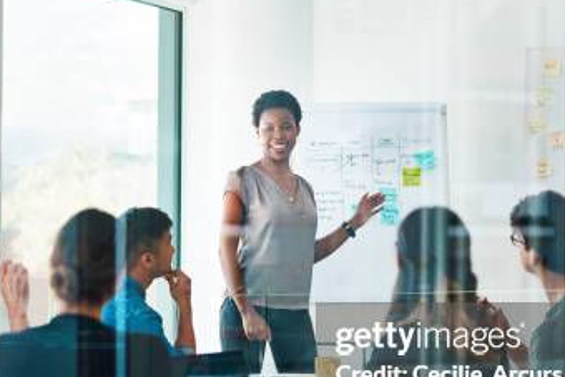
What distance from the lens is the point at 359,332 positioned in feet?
9.63

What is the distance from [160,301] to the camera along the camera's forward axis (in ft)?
10.1

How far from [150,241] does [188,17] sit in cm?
61

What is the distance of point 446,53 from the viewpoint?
3.16m

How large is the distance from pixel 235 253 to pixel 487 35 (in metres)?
0.87

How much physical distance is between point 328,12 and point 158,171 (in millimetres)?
634

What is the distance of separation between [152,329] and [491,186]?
946 millimetres

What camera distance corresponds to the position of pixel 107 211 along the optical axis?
314 cm

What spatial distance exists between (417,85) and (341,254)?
1.83 ft

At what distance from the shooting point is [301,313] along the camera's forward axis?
3020 millimetres

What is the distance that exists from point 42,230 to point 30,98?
0.37 meters

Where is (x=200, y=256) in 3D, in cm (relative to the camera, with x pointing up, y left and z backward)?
(-18, 22, -310)

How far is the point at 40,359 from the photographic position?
299cm

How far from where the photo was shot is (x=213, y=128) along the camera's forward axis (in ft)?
10.4

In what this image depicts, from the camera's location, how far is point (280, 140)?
3.20 meters

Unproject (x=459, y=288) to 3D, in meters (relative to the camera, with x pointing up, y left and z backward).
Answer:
(-0.25, -0.43, -2.89)

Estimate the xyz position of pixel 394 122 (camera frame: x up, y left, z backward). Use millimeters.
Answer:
(178, -300, -3168)

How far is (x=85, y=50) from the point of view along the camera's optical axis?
10.4 feet
